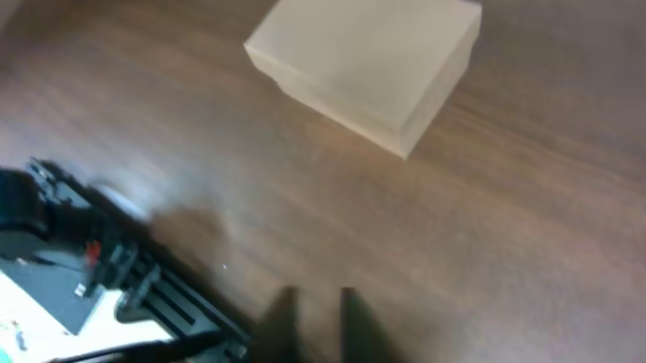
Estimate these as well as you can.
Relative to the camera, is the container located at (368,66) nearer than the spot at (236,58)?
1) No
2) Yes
2
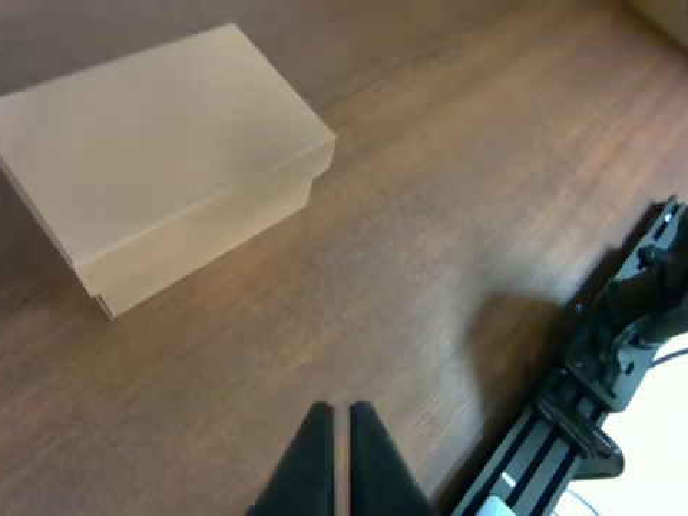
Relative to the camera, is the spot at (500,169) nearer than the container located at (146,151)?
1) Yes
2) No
2
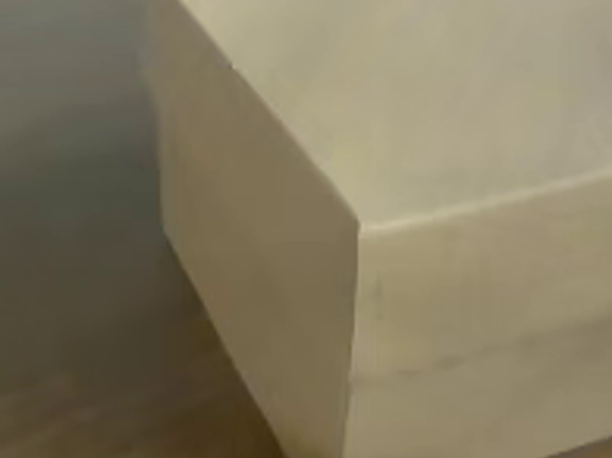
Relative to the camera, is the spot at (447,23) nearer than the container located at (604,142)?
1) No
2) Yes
1
